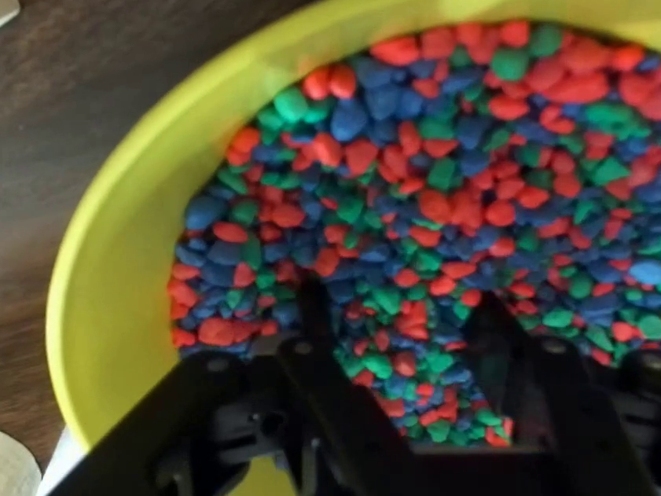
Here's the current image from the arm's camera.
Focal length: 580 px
<question>How far away from the viewer does the point at (623, 163) sit? Tell me briefly.</question>
<answer>Approximately 12.5 centimetres.</answer>
<question>At what distance from the camera does the point at (181, 118) appear? Tell me briefly.</question>
<answer>Maybe 8.7 centimetres.</answer>
<question>What's the depth of the point at (504, 471) in this frame? Tell me briefly.</question>
<answer>I'd say 9.3 centimetres.</answer>
<question>which one closer to camera, the point at (42, 148) or the point at (299, 23)? Tell me briefly.</question>
<answer>I'd say the point at (299, 23).</answer>
